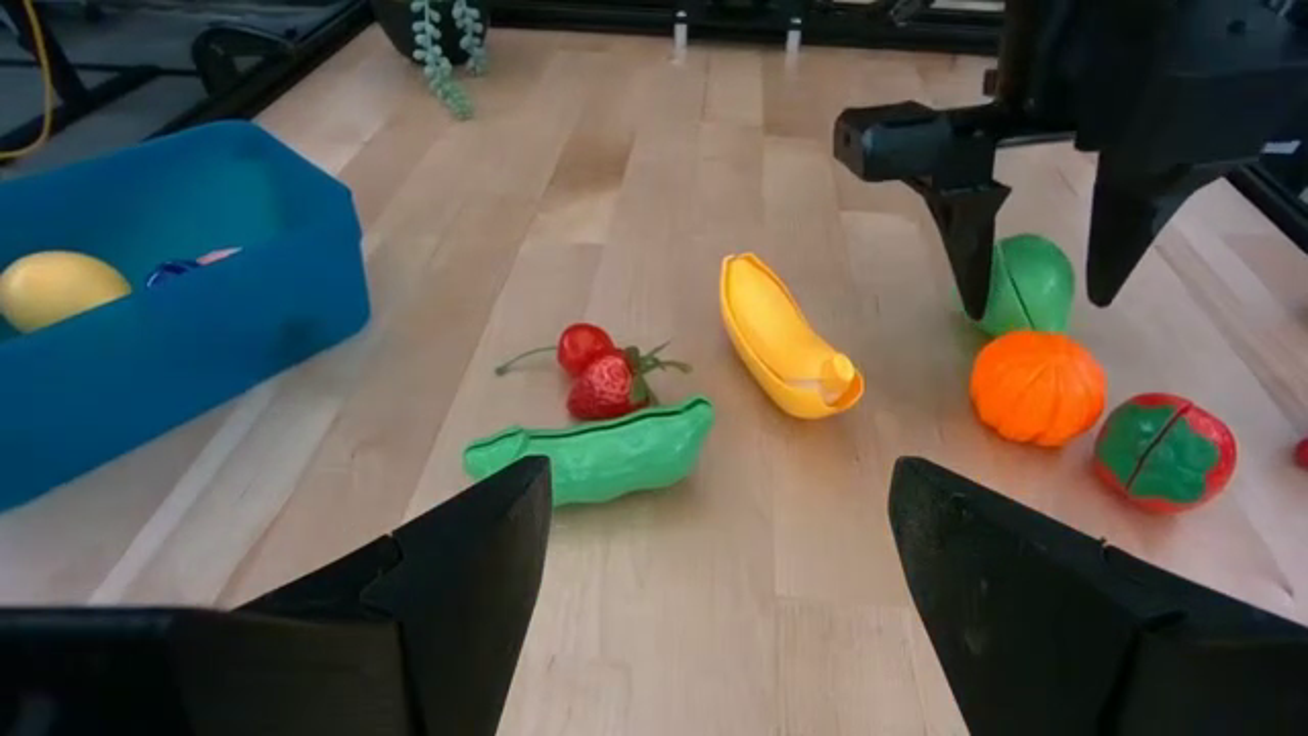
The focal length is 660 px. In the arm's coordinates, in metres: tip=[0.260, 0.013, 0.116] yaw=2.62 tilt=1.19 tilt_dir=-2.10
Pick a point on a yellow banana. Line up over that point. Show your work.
Yellow banana: pixel (787, 338)
Spot straight below the gripper: below the image
Gap right in the image ~ 0.046 m
Gap up in the image ~ 0.147 m
Image right, in the arm's axes = (cos(yaw), sin(yaw)) = (cos(2.62), sin(2.62)) = (-0.867, 0.498)
Image up, in the arm's axes = (-sin(yaw), cos(yaw)) = (-0.498, -0.867)
Move = gap right * image right + gap up * image up = 0.046 * (-0.867, 0.498) + 0.147 * (-0.498, -0.867) = (-0.113, -0.105) m
New position = tip + move = (0.260, 0.013) + (-0.113, -0.105) = (0.147, -0.092) m
Distance to move = sqrt((-0.113)**2 + (-0.105)**2) = 0.154 m
Lined up already (within 0.02 m)? 0.154 >= 0.02, so no
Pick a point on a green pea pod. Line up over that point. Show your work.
Green pea pod: pixel (595, 454)
Spot straight below the gripper: below the image
Gap right in the image ~ -0.030 m
Gap up in the image ~ 0.089 m
Image right, in the arm's axes = (cos(yaw), sin(yaw)) = (cos(2.62), sin(2.62)) = (-0.867, 0.498)
Image up, in the arm's axes = (-sin(yaw), cos(yaw)) = (-0.498, -0.867)
Move = gap right * image right + gap up * image up = -0.030 * (-0.867, 0.498) + 0.089 * (-0.498, -0.867) = (-0.018, -0.092) m
New position = tip + move = (0.260, 0.013) + (-0.018, -0.092) = (0.242, -0.079) m
Distance to move = sqrt((-0.018)**2 + (-0.092)**2) = 0.094 m
Lined up already (within 0.02 m)? 0.094 >= 0.02, so no
